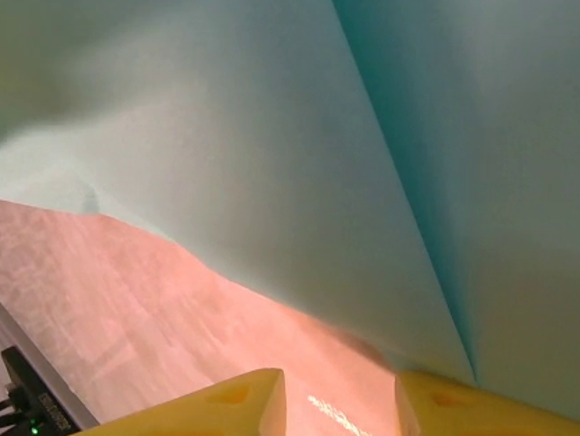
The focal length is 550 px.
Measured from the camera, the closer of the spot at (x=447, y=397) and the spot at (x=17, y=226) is the spot at (x=447, y=397).
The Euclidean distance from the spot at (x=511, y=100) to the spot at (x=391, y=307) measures 4 cm.
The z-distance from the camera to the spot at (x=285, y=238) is 10 cm.
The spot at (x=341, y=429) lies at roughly 11 cm from the camera.
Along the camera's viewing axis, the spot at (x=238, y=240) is 10 cm out.
